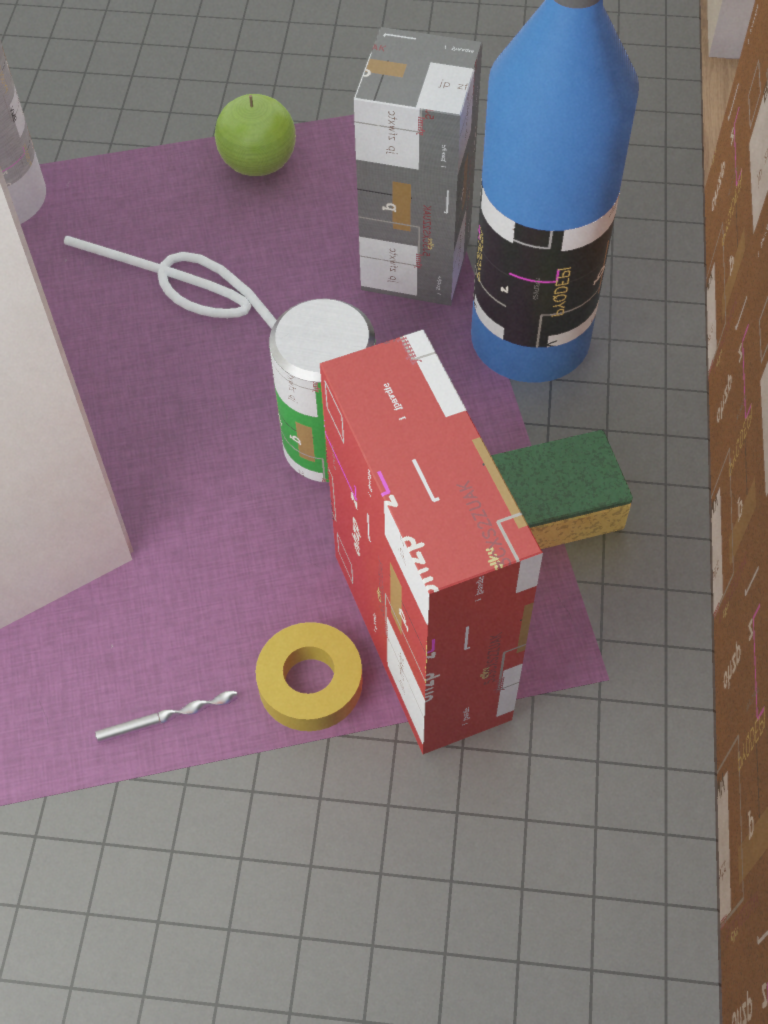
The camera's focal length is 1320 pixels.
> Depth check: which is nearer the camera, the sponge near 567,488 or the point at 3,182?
the point at 3,182
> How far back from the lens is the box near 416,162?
about 87.6 centimeters
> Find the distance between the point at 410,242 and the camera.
about 94.1 centimeters
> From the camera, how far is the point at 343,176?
about 106.2 centimeters
